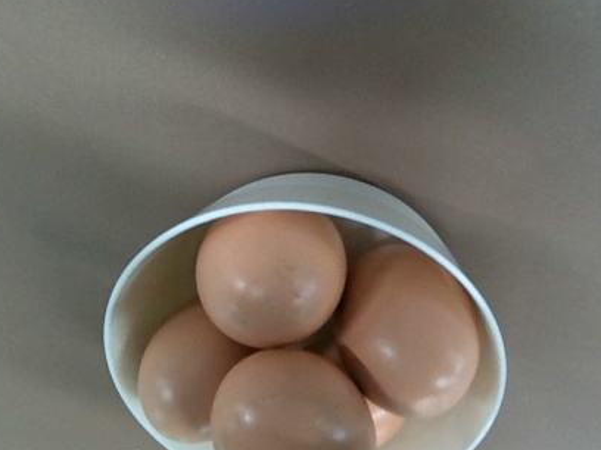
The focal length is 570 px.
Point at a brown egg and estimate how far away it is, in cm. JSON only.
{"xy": [268, 265], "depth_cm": 14.4}
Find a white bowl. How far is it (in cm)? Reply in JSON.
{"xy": [153, 286], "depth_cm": 17.5}
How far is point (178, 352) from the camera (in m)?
0.165
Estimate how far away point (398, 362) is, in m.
0.155
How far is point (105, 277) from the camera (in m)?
0.214
